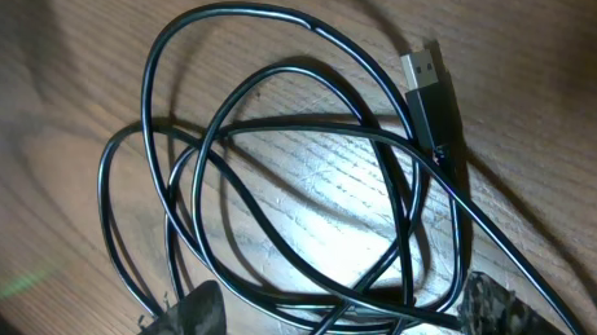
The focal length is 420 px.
Input: From the camera, how far is point (x=486, y=40)?
A) 13.9 centimeters B) 22.3 centimeters C) 57.5 centimeters D) 35.8 centimeters
Output: A
Input: Along the optical axis, what's the offset from point (x=108, y=164) to point (x=16, y=245)?
A) 13.3 centimeters B) 28.4 centimeters C) 6.3 centimeters
Output: C
Input: distance camera point (x=272, y=113)
A) 4.0 centimeters B) 8.6 centimeters C) 18.4 centimeters
Output: C
Input: I'd like the distance from the camera to point (x=464, y=123).
A) 26.5 centimeters B) 14.8 centimeters C) 47.2 centimeters
Output: B
Input: Is point (x=191, y=251) or is point (x=592, y=324) the farther one from the camera?
A) point (x=592, y=324) B) point (x=191, y=251)
Output: B
Input: In the actual world, point (x=16, y=245) is how far from point (x=464, y=123)?
A) 56.1 centimeters B) 196.3 centimeters C) 30.0 centimeters D) 105.0 centimeters
Output: C
